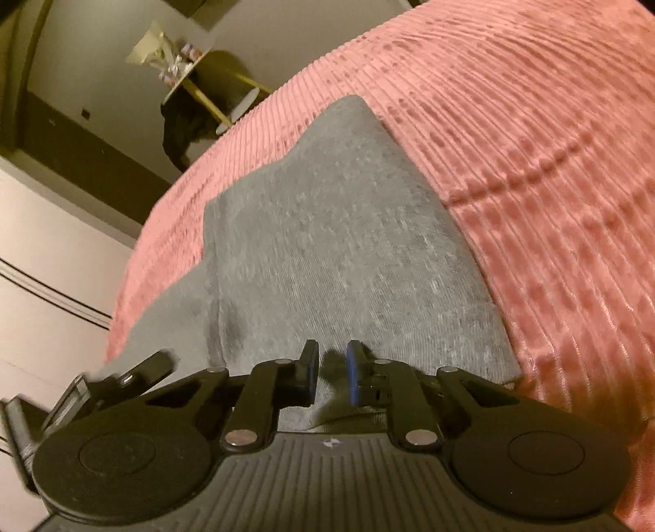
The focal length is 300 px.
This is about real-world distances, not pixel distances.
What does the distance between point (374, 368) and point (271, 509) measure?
0.067 meters

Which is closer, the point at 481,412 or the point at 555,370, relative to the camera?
the point at 481,412

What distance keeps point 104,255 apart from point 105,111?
1.374 m

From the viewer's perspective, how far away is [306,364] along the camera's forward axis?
0.104m

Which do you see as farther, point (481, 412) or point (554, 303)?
point (554, 303)

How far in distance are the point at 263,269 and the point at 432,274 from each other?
0.109 m

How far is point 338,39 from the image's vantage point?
1.337m

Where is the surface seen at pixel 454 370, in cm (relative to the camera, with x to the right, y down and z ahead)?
(3.8, 2.9, 8.8)

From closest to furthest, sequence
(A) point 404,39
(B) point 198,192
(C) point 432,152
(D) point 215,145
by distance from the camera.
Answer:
(C) point 432,152 < (A) point 404,39 < (B) point 198,192 < (D) point 215,145

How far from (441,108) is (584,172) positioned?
0.403ft

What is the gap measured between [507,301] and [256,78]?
199.5cm

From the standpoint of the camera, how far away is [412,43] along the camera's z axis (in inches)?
10.32

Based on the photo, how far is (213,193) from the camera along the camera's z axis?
1.466ft

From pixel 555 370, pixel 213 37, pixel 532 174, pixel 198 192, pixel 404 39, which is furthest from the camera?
pixel 213 37

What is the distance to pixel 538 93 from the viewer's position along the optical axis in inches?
5.87

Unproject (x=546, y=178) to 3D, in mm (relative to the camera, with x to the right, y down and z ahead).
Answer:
(123, -58, 137)

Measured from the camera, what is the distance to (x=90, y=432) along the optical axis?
4.5 centimetres

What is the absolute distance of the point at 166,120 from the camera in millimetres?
1627

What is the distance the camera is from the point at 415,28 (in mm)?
280

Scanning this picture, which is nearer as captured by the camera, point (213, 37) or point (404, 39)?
point (404, 39)

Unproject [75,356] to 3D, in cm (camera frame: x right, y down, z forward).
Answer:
(-119.2, 35.9, 101.5)

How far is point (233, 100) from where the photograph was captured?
1.637 metres

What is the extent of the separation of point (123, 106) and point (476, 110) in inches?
99.00
